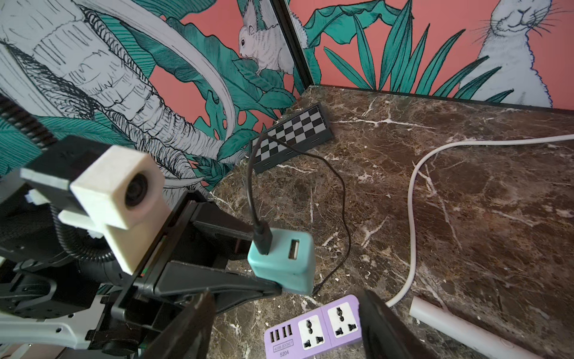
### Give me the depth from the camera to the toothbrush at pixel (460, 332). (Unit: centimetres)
23.4 cm

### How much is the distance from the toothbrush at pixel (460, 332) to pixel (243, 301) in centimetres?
26.4 cm

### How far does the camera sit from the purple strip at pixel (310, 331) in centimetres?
29.3 cm

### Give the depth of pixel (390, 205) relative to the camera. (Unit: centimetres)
36.9 cm

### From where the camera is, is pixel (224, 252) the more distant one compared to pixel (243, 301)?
yes

